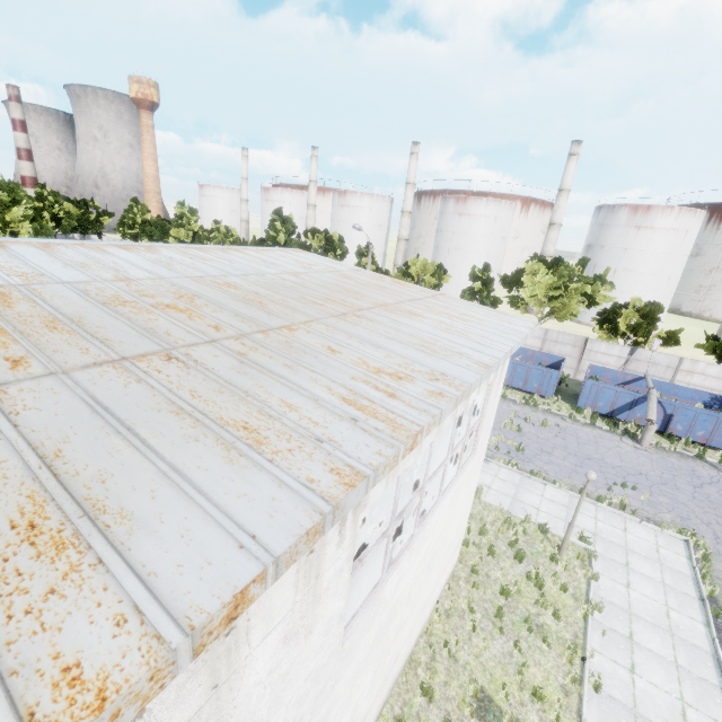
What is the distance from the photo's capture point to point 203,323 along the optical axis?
16.0 ft

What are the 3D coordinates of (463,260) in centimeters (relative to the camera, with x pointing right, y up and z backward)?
(1776, 1756, -6278)

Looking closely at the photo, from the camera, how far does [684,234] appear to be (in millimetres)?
47938

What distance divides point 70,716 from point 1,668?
0.35 metres

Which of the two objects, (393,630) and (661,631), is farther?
(661,631)

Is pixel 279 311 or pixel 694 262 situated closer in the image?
pixel 279 311

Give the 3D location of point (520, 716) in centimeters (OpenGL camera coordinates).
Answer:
(360, -802, -813)

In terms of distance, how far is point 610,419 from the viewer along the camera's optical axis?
23.3m

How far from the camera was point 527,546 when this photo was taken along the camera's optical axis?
42.1 ft

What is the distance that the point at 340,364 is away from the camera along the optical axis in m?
4.50

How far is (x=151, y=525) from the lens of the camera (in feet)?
6.61

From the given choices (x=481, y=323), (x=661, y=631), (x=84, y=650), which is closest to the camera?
(x=84, y=650)

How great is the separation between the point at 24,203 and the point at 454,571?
4330cm

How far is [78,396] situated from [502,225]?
2683 inches

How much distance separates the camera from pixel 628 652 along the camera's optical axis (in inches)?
383

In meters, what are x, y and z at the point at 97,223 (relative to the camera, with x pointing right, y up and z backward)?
(-50.76, 26.41, -69.56)

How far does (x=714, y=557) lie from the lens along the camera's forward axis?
13281mm

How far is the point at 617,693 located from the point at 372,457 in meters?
11.2

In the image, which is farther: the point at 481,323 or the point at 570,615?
the point at 570,615

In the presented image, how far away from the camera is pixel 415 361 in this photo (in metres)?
5.11

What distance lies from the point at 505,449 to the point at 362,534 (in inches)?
441

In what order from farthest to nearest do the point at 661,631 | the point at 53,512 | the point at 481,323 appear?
1. the point at 661,631
2. the point at 481,323
3. the point at 53,512

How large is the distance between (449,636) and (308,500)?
10034 millimetres
